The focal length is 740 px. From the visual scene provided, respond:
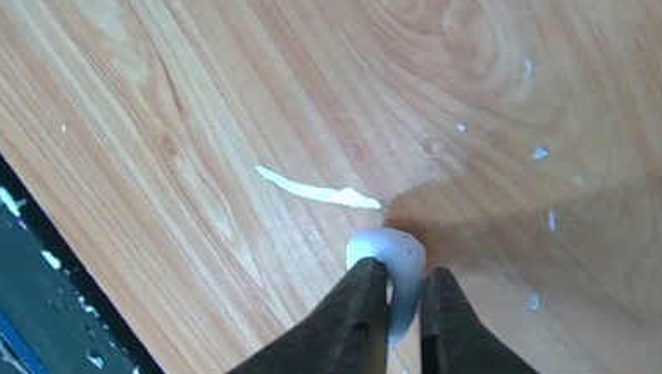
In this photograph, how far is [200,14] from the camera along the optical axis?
0.544ft

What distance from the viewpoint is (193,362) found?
24.0 centimetres

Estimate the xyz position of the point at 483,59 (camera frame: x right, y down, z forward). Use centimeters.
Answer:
(2.8, -2.3, 13.0)

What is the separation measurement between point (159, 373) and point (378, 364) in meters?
0.16

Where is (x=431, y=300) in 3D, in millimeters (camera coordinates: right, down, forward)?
(17, 18, 119)

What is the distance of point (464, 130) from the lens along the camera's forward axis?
140 mm

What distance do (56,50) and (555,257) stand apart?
5.47 inches

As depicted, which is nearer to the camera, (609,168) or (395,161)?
(609,168)

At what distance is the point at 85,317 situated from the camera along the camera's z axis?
0.881 ft

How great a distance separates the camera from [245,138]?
0.580ft

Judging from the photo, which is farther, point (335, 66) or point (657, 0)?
point (335, 66)

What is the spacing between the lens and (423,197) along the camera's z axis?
15.4cm

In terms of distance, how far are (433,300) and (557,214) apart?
34 millimetres

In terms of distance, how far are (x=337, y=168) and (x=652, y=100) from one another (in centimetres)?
7.1

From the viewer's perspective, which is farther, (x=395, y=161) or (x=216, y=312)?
(x=216, y=312)

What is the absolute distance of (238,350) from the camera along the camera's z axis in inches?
8.74

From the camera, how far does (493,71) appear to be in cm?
13.0

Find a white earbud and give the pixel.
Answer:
(388, 252)
